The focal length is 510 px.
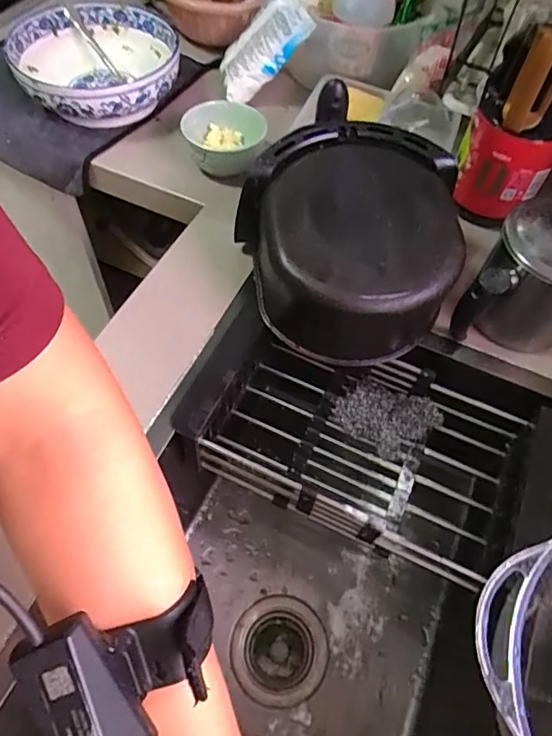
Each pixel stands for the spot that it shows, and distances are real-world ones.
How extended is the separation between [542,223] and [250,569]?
1.651 ft

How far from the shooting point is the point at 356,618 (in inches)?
23.41

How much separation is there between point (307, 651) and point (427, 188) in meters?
0.52

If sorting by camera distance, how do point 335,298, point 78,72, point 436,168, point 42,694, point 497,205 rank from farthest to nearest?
1. point 78,72
2. point 497,205
3. point 436,168
4. point 335,298
5. point 42,694

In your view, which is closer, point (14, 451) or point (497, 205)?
point (14, 451)

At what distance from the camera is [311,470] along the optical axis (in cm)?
55.6

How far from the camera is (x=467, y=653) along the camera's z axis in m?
0.56

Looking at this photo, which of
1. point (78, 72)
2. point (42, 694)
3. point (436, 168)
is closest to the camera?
point (42, 694)

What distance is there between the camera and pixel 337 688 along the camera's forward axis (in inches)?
21.93

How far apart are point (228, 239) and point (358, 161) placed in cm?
21.4

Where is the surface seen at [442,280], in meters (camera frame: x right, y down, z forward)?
(0.155, -0.082, 0.475)

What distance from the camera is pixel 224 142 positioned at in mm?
666

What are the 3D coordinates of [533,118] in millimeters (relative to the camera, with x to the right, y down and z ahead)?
(287, -277, 569)

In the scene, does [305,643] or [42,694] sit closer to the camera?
[42,694]

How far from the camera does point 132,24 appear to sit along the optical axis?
0.77m

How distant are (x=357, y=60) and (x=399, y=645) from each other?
2.501 ft

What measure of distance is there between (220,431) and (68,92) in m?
0.46

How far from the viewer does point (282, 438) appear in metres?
0.57

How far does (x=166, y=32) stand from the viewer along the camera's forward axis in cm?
73.2

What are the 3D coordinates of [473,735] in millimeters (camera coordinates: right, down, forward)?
(199, 370, 513)

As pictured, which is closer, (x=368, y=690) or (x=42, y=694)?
(x=42, y=694)

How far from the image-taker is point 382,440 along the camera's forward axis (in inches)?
22.09

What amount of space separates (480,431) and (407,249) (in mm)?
236
